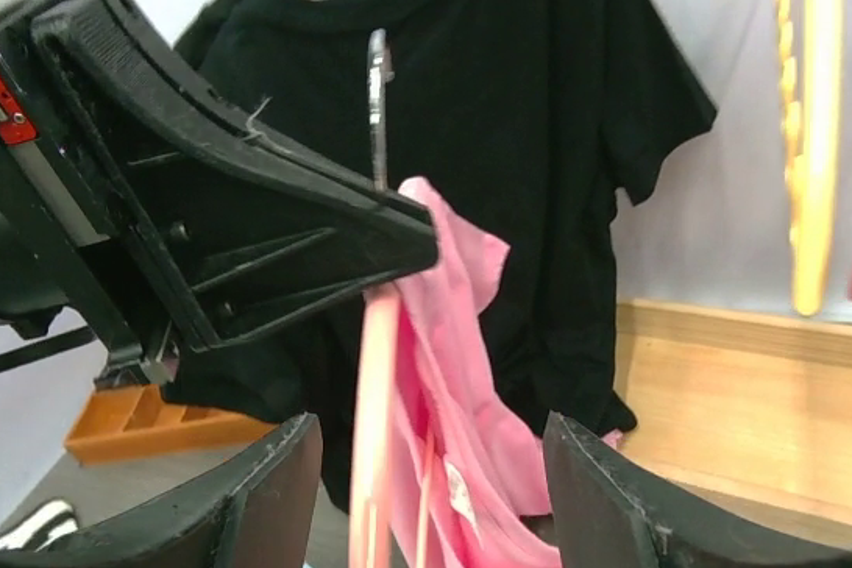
Q: Is the black t-shirt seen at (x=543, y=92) inside 28 cm of the manipulator's finger tips?
a. No b. Yes
A: a
